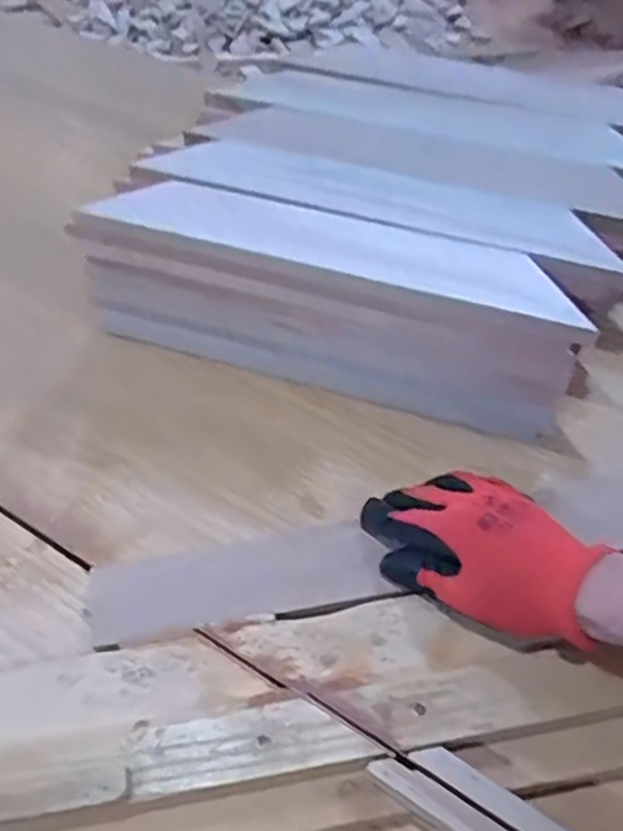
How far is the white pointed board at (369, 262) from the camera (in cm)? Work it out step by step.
Endpoints: (78, 212), (587, 321)
Actual size ≈ 37.5 cm
Size in pixels = √((587 - 78)² + (321 - 212)²) = 521 px
Focal length ≈ 740 px
Depth = focal length · actual size / size in pixels = 740 · 37.5 / 521 = 53.3 cm
